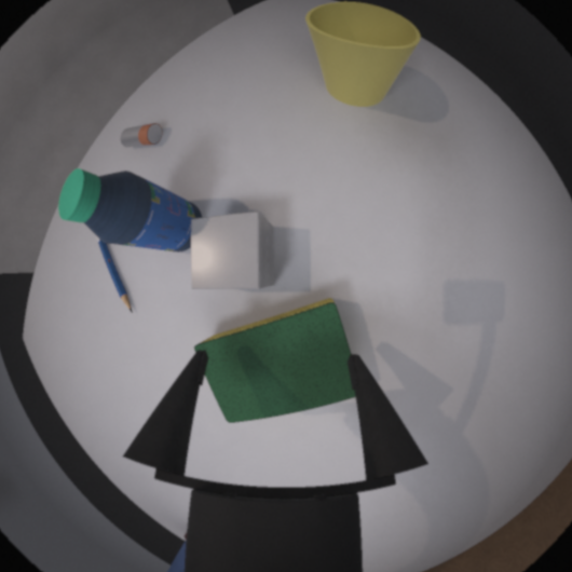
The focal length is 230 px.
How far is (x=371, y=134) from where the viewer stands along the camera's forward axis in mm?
170

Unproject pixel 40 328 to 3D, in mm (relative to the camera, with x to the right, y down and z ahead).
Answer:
(-485, 82, 263)

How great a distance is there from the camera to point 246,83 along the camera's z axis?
183 millimetres

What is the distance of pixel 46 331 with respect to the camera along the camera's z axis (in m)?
0.26

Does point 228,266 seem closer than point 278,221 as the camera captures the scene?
Yes

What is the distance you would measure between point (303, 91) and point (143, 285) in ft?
0.86

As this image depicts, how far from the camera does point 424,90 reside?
0.509 feet

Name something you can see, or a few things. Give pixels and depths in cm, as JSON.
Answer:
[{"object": "bottle", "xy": [128, 210], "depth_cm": 10.9}, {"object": "cube", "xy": [232, 252], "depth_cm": 14.3}, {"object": "pencil", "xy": [113, 273], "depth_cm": 20.6}, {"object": "battery", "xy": [141, 135], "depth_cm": 17.8}, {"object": "sponge", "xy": [280, 364], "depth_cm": 15.5}, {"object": "cup", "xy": [355, 62], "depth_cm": 10.5}]

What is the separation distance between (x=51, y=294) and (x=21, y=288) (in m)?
2.43

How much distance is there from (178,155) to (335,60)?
0.576 ft

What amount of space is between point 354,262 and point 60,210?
0.21 m

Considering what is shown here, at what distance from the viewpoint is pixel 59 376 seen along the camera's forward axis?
25.8 centimetres

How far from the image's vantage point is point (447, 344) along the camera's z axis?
0.17 meters

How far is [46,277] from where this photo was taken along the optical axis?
9.79 inches

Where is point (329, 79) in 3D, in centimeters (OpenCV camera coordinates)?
(3.9, -18.3, 14.4)

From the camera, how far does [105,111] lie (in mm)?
322

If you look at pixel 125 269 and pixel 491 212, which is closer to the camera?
pixel 491 212

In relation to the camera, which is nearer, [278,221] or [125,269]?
[278,221]
